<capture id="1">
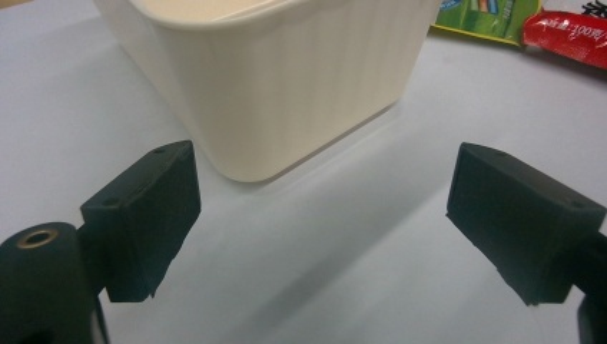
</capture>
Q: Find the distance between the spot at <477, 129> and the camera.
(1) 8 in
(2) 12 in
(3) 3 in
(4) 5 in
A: 1
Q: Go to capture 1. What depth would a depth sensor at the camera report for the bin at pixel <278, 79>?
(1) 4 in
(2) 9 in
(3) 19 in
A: 1
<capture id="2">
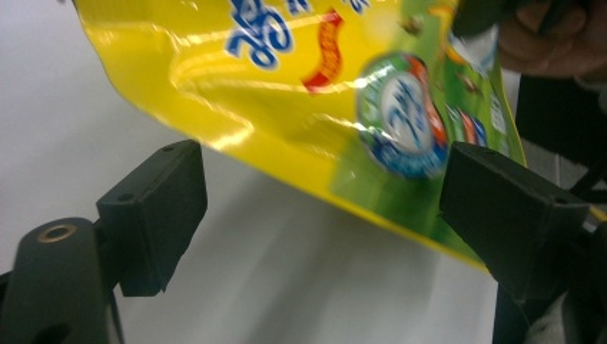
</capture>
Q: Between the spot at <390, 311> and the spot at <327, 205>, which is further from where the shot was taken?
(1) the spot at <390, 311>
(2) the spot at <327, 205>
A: 2
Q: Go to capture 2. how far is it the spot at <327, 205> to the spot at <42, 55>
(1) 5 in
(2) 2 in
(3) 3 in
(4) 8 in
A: 4
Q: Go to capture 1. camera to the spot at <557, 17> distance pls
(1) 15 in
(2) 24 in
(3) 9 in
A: 3
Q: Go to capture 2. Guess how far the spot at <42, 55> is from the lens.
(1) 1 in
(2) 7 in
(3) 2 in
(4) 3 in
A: 2
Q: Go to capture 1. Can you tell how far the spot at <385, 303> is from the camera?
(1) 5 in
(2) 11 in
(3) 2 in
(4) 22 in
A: 1
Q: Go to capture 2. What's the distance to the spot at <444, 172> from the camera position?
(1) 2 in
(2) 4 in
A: 2
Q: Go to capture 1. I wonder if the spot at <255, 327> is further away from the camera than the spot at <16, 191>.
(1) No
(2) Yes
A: 1
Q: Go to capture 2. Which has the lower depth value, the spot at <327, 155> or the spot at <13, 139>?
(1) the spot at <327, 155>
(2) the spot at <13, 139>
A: 1
